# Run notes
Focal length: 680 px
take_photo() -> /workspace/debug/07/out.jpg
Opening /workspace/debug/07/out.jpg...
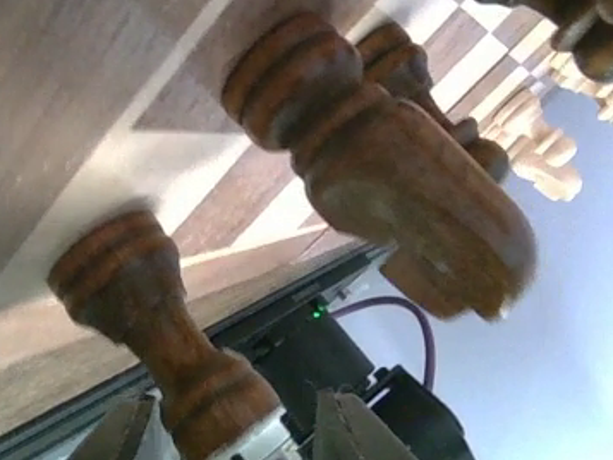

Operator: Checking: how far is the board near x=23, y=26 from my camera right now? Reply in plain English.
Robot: It's 4.6 centimetres away.
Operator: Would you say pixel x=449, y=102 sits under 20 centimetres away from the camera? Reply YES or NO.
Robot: YES
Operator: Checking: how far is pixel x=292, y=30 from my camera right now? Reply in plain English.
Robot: It's 7.3 centimetres away.
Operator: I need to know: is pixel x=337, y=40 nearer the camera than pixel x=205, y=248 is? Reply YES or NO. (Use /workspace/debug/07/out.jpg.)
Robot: YES
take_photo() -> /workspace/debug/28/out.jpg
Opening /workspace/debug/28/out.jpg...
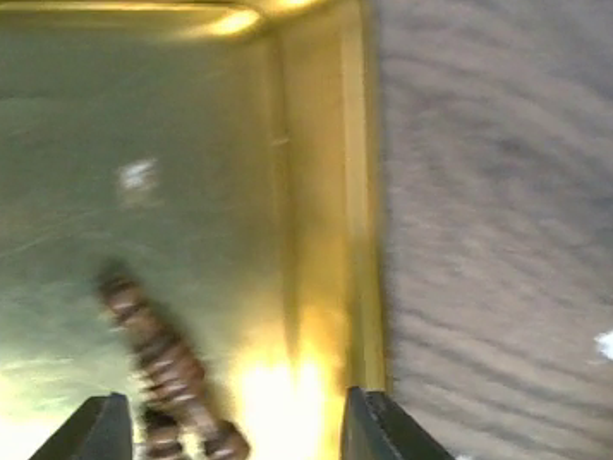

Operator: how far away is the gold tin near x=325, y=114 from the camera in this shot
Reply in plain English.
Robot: The gold tin near x=325, y=114 sits about 16.8 centimetres away.
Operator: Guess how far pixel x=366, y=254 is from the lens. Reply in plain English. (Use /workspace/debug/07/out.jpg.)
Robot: 53.0 centimetres.
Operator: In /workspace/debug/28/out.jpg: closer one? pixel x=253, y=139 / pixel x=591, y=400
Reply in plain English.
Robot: It looks like pixel x=253, y=139 is nearer.
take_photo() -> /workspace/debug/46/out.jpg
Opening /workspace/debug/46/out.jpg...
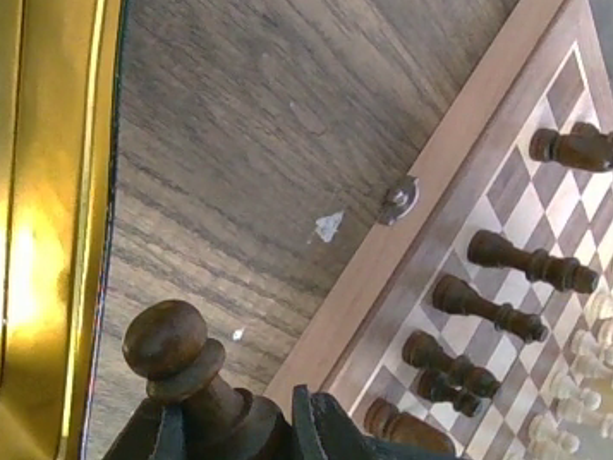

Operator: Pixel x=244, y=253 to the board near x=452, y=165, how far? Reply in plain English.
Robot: roughly 10.9 centimetres
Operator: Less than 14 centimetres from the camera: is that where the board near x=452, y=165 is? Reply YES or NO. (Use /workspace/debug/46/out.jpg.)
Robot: NO
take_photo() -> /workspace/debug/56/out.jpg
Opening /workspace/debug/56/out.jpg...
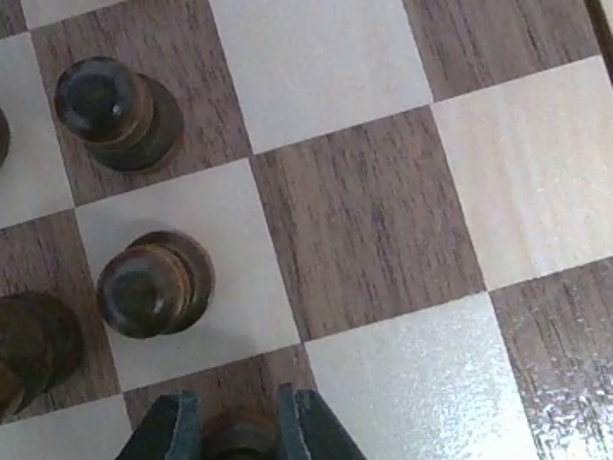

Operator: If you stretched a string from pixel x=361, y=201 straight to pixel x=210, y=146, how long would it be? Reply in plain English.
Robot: Best guess: 2.6 centimetres.
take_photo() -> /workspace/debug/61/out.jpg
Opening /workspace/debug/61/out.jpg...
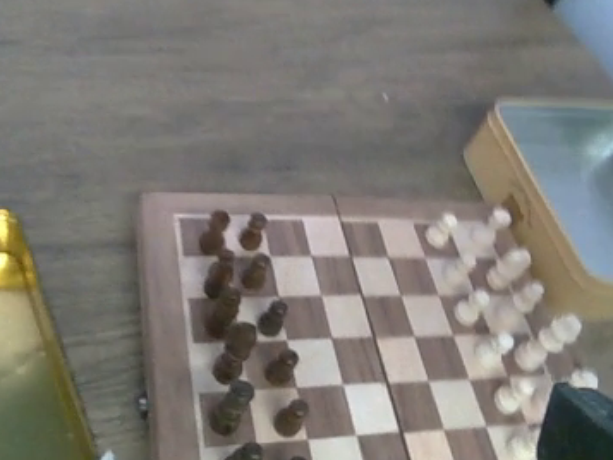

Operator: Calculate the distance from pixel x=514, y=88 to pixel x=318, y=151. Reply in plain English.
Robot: Roughly 26.2 centimetres in a straight line.
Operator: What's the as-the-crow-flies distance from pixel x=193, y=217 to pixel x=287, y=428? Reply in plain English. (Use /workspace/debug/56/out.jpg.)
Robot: I'd say 3.9 centimetres.
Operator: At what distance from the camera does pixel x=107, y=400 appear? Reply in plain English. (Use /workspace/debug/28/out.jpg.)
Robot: Somewhere near 8.6 centimetres.
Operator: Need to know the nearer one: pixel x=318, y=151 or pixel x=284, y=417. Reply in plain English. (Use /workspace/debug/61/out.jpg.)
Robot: Pixel x=284, y=417 is nearer the lens.
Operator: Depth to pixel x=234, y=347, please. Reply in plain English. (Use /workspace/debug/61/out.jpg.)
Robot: Close to 36.5 centimetres.
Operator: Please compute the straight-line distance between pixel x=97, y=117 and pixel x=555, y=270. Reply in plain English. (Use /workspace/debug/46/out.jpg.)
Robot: Roughly 22.4 centimetres.
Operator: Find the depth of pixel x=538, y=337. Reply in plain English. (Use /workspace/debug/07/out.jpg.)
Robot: About 69.5 centimetres from the camera.
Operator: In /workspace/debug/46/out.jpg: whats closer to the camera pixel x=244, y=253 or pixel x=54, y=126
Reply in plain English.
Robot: Looks like pixel x=54, y=126.
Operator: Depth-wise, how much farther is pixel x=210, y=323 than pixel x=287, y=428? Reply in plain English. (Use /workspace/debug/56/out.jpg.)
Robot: I'd say 2.5 centimetres.
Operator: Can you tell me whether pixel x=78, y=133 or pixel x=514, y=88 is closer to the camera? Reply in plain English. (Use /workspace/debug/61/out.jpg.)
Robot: Pixel x=78, y=133 is the nearer one.
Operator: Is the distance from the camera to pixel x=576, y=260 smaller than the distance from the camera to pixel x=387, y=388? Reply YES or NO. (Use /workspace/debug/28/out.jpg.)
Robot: NO
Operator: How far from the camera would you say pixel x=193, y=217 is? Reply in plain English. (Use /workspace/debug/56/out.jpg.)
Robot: 10.7 centimetres from the camera.
